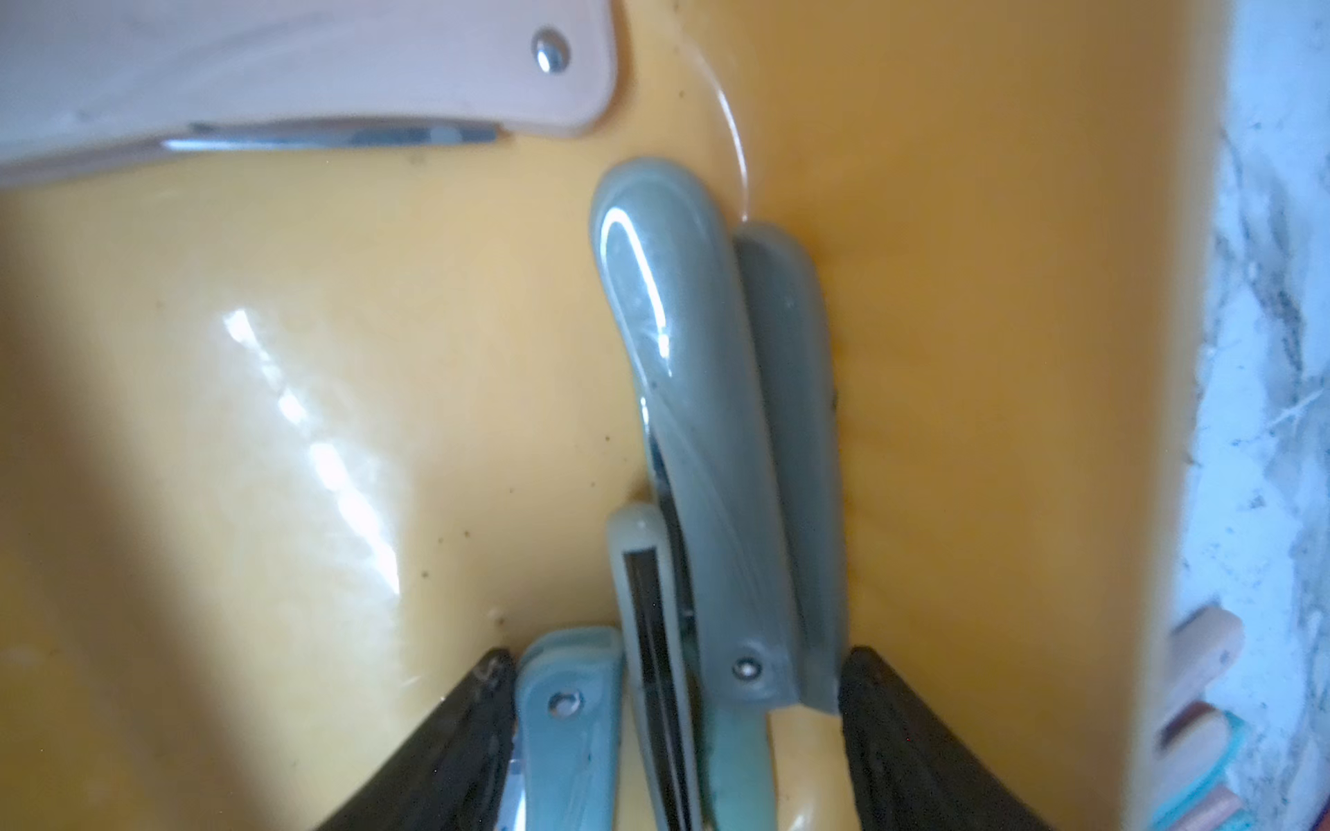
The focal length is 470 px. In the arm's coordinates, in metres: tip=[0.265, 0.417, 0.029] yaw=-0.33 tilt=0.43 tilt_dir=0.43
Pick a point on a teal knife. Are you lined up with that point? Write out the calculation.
Teal knife: pixel (569, 726)
Where the gripper would land: (670, 679)
Offset right in the picture ~ -0.021 m
Offset up in the picture ~ -0.004 m
Picture right, in the arm's axes = (cos(yaw), sin(yaw)) = (cos(-0.33), sin(-0.33)) = (0.946, -0.324)
Picture up, in the arm's axes = (-sin(yaw), cos(yaw)) = (0.324, 0.946)
Move = offset right * picture right + offset up * picture up = -0.021 * (0.946, -0.324) + (-0.004) * (0.324, 0.946) = (-0.021, 0.003) m
New position = tip + move = (0.265, 0.417) + (-0.021, 0.003) = (0.244, 0.420) m
Distance to move = sqrt((-0.021)**2 + 0.003**2) = 0.021 m
Lined up (within 0.02 m)? 0.021 >= 0.02, so no
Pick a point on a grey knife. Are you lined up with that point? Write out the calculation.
Grey knife: pixel (690, 404)
Where the gripper would land: (670, 679)
Offset right in the picture ~ -0.001 m
Offset up in the picture ~ 0.055 m
Picture right, in the arm's axes = (cos(yaw), sin(yaw)) = (cos(-0.33), sin(-0.33)) = (0.946, -0.324)
Picture up, in the arm's axes = (-sin(yaw), cos(yaw)) = (0.324, 0.946)
Move = offset right * picture right + offset up * picture up = -0.001 * (0.946, -0.324) + 0.055 * (0.324, 0.946) = (0.017, 0.052) m
New position = tip + move = (0.265, 0.417) + (0.017, 0.052) = (0.282, 0.469) m
Distance to move = sqrt(0.017**2 + 0.052**2) = 0.055 m
Lined up (within 0.02 m)? 0.055 >= 0.02, so no
